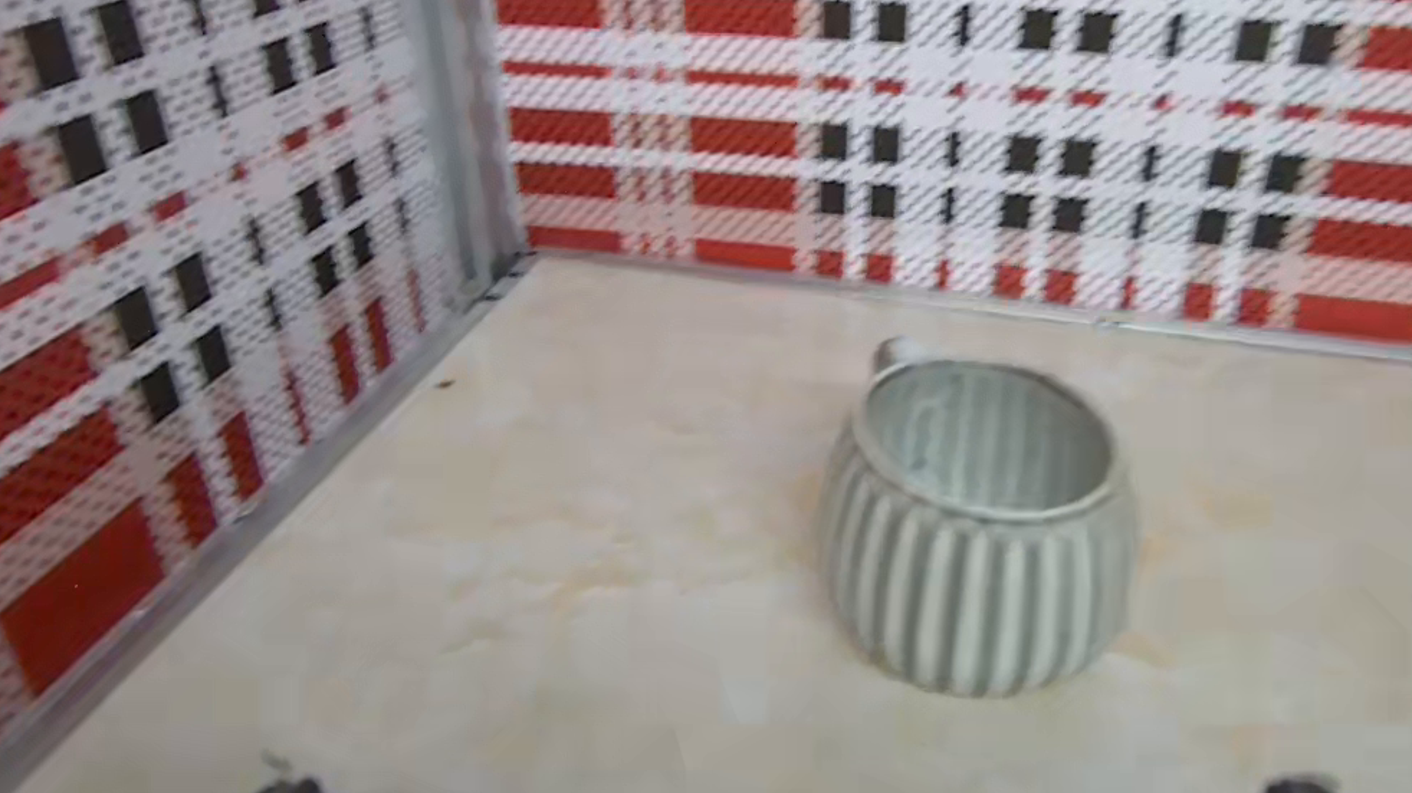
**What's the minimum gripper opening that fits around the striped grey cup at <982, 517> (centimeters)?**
About 9.5 centimeters

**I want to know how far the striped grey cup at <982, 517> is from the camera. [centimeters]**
About 27.4 centimeters

